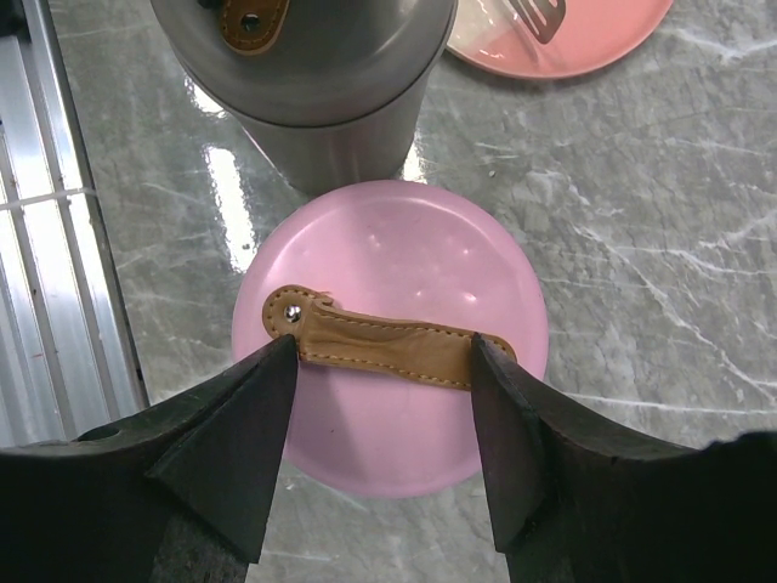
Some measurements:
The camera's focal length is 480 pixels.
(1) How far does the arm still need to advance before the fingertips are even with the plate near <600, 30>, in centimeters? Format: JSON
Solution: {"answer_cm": 25.4}
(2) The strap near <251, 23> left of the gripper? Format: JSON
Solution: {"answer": true}
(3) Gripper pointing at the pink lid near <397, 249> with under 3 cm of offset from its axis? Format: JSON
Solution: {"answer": true}
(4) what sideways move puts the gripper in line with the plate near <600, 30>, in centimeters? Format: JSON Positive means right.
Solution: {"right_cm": 13.8}
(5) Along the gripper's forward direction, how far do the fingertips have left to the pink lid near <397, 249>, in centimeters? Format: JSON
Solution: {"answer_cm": 2.7}
